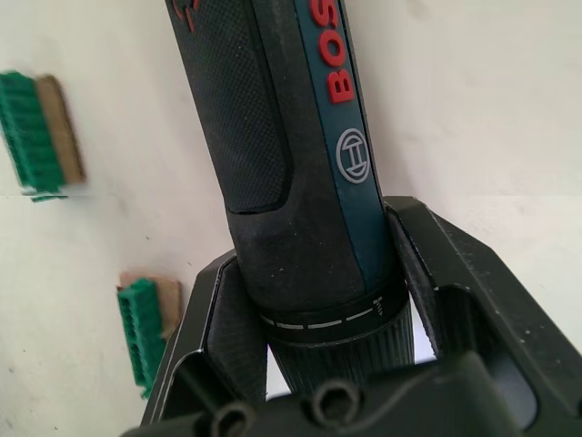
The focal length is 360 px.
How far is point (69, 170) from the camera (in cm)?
14.5
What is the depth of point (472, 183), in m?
0.104
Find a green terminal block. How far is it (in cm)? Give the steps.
Pixel: (138, 298)
Edges: (126, 341), (161, 334)
Apparent size = √((161 − 126)² + (341 − 334)²) = 36 px
Physical size ≈ 1.4 cm
Distance from the camera = focal length × physical size / apparent size = 360 × 1.4 / 36 = 14.0 cm
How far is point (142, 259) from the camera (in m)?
0.148
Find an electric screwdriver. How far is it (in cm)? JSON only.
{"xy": [271, 70], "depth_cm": 6.3}
